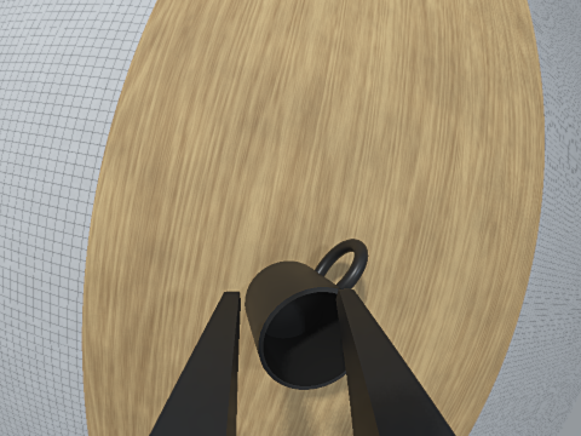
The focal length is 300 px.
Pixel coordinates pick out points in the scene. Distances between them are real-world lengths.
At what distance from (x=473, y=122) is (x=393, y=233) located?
174 mm

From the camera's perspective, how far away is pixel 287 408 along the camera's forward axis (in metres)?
0.26

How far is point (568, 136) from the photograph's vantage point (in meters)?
1.56

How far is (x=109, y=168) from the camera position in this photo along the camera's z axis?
214 mm

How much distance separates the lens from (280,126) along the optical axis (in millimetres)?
246

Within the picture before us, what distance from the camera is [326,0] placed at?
9.84 inches

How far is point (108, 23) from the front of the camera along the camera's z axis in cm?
84.6

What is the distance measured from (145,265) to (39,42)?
1285mm

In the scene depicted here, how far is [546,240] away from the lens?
1.50 m

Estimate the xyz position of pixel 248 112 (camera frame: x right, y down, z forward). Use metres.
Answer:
(-0.034, -0.088, 0.239)

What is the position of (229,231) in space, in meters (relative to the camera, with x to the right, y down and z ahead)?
(-0.049, 0.011, 0.241)

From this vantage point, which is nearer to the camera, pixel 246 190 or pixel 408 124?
pixel 246 190

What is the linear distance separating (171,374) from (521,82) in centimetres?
57.5

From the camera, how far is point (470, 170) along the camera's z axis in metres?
0.30

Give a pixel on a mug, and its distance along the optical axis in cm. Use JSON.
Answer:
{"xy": [304, 321], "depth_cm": 25.7}

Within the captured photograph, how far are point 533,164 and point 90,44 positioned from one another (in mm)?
1349

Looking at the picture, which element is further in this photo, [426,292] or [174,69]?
[426,292]

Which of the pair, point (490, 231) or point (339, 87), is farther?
point (490, 231)
